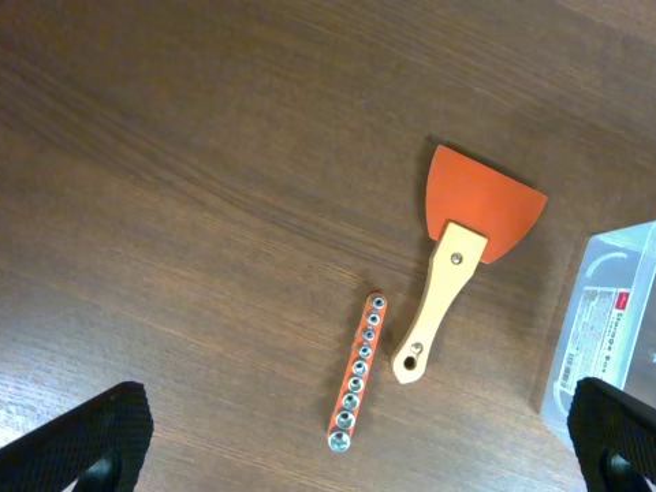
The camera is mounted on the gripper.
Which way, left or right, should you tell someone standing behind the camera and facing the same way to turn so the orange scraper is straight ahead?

Right

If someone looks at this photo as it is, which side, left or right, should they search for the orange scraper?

Right

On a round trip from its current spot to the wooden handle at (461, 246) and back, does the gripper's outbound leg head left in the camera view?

No

